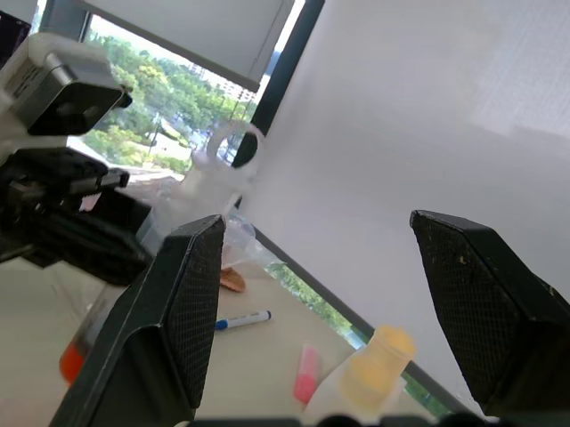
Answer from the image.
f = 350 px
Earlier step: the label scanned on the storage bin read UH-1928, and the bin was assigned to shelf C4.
How far into the scene is the blue pen at (243, 318), counting from the camera? (Unit: centimeters) Leave out the unit.
=> 50.8
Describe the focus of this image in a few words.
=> Soft and slightly blurry
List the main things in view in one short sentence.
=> There are black gripper fingers, part of another robot arm, a clear plastic item, a marker, a pink object, a pale yellowish object, a table and a window with trees outside.
Checking: how far is point (223, 68) from my camera right now? (Unit: centimeters) Leave out the unit.
=> 88.0
Which of point (180, 304) and point (85, 259) is at the front, depth-wise?
=> point (180, 304)
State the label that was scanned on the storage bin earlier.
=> The label scanned on the storage bin was UH-1928.
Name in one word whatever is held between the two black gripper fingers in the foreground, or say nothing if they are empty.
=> Nothing
